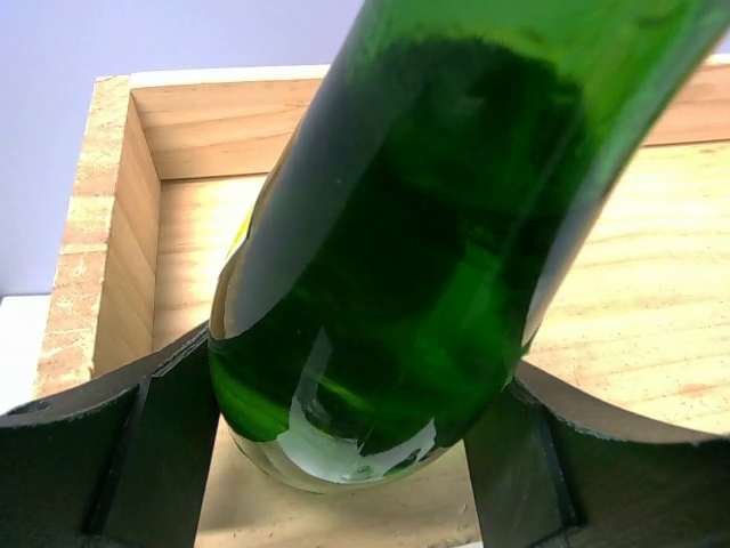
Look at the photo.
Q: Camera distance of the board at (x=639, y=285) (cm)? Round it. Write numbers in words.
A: twenty-two centimetres
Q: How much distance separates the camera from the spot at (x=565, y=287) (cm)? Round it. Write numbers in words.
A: twenty-two centimetres
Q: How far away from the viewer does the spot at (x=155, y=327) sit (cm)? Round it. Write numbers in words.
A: nineteen centimetres
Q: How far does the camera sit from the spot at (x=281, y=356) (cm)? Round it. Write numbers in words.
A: nine centimetres
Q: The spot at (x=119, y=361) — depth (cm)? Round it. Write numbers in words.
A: fifteen centimetres
